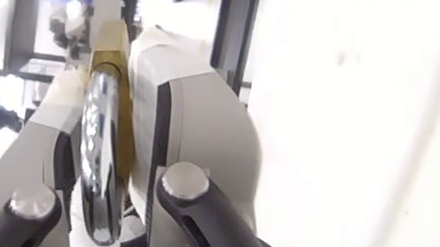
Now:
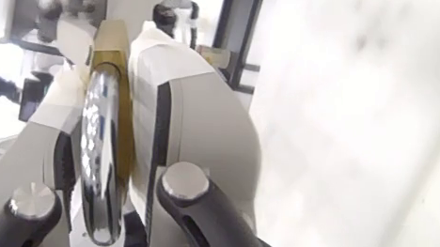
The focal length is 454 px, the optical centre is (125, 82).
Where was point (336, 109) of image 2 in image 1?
[323, 123]
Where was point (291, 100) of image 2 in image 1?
[282, 117]
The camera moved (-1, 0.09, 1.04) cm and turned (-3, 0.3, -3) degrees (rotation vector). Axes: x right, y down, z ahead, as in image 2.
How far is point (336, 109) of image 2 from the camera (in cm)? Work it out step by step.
Match in image 1: (323, 123)
Lens distortion: small
Without the rotation = (323, 123) rotated by (3, -0.3, 3) degrees = (318, 109)
Disparity in x = 318 - 336 = -18 px
Pixels from centre = 318 - 125 = 193 px
Depth = (focal length * move right - pixels from centre * move ahead) / disparity = (454 * (-1) - 193 * 1.04) / (-18) = (-454 - 200.72) / (-18) = -654.72 / (-18) = 36.4 cm
